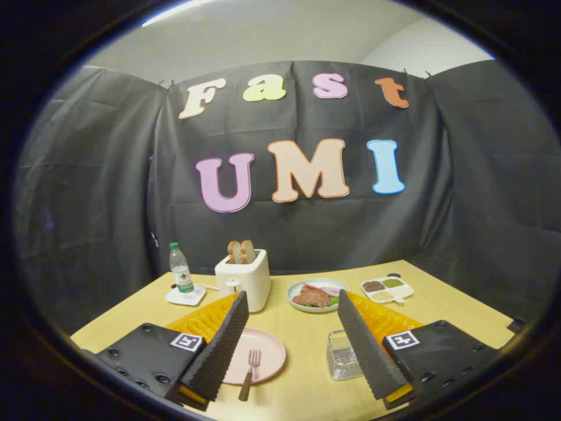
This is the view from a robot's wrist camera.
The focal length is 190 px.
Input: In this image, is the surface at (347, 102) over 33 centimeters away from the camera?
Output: yes
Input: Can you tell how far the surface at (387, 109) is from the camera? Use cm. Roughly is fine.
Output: 80
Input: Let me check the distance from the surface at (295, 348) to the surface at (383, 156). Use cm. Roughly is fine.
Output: 96
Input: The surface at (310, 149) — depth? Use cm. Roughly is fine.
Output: 85
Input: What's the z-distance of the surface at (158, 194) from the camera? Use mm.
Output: 880
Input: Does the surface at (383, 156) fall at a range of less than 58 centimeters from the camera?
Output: no
